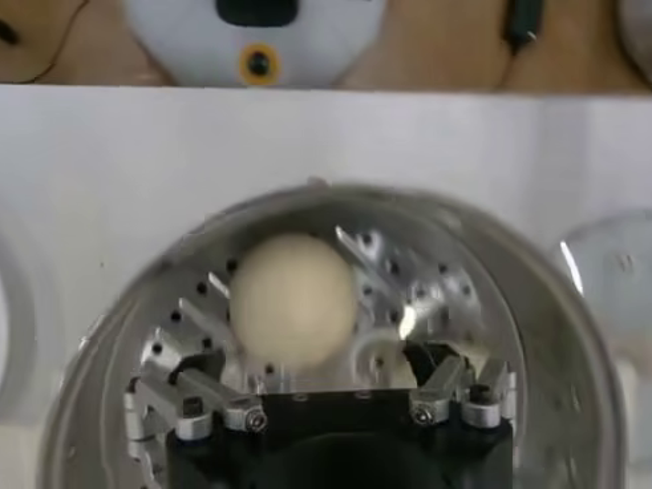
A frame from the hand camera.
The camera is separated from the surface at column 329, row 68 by 96 cm.
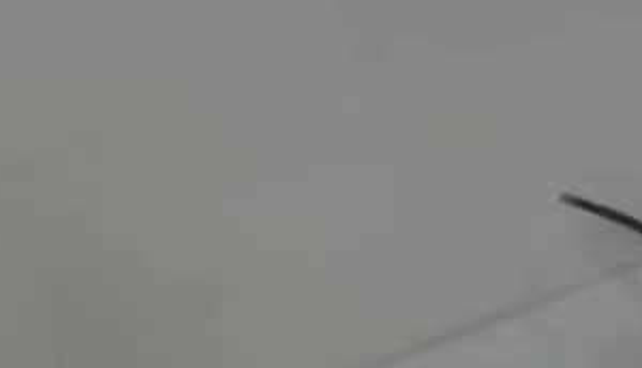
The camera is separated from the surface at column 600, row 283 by 71 cm.
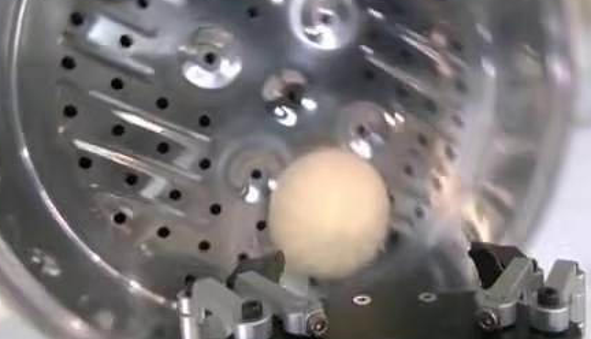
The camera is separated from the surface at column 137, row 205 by 27 cm.
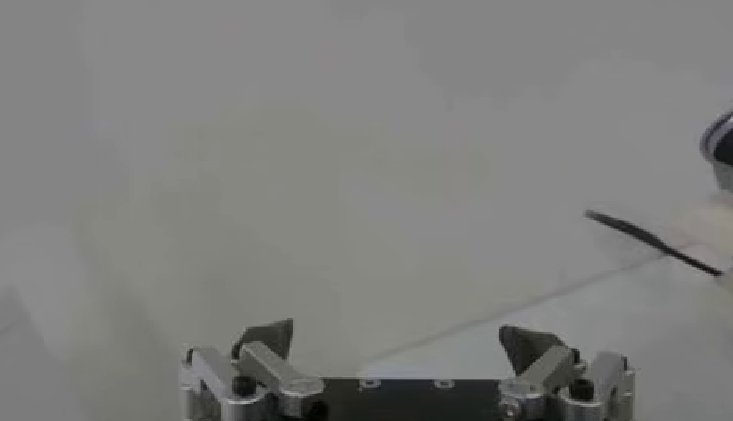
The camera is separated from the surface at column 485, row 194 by 66 cm.
